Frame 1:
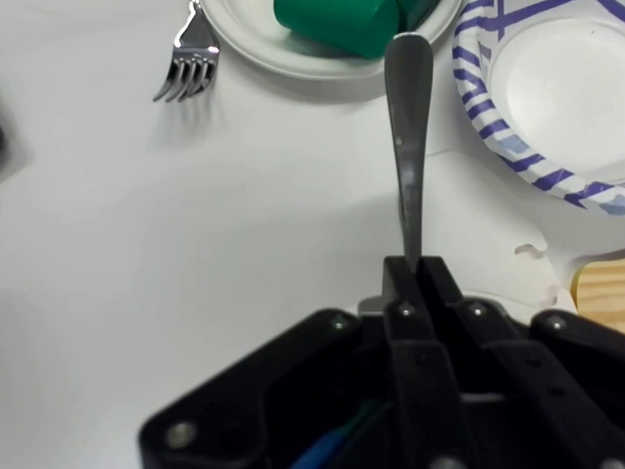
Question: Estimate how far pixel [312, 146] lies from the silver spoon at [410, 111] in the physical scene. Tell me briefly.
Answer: Estimated: 9.0 centimeters.

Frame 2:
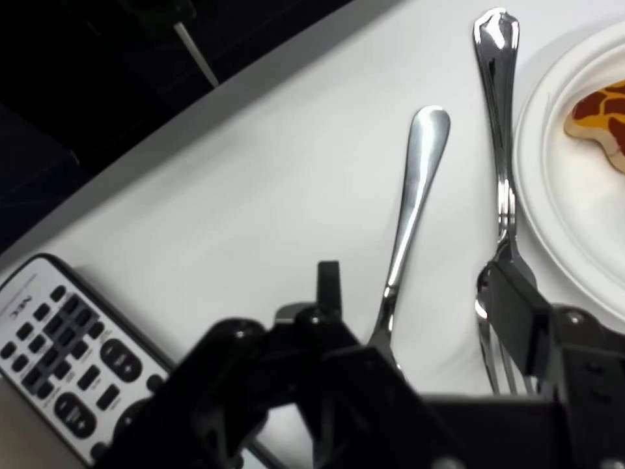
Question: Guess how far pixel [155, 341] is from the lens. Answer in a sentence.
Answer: Its depth is about 22.6 centimeters.

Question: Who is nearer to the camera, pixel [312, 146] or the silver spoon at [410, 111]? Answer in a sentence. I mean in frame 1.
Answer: Pretty sure it's the silver spoon at [410, 111].

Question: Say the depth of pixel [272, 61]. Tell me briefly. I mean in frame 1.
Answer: Somewhere near 25.1 centimeters.

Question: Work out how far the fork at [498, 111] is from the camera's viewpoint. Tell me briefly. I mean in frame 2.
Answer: Around 22.8 centimeters.

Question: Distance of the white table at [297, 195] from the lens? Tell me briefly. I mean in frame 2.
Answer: Roughly 23.5 centimeters from the viewpoint.

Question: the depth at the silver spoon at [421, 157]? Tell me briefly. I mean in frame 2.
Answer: 23.0 centimeters.

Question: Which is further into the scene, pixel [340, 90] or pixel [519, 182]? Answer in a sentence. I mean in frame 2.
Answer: It would be pixel [340, 90].

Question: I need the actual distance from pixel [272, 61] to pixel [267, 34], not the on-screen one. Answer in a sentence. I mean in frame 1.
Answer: My estimate is 2.7 centimeters.

